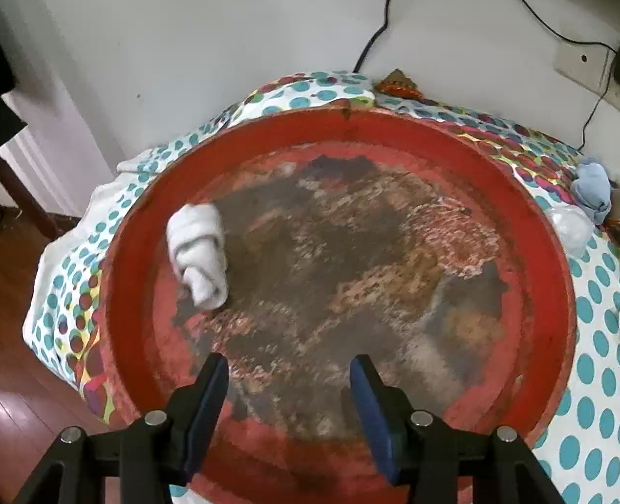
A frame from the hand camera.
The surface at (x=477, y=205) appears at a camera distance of 0.237 metres.
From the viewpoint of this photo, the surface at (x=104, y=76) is 0.464 metres away.
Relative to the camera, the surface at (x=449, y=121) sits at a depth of 0.337 metres.
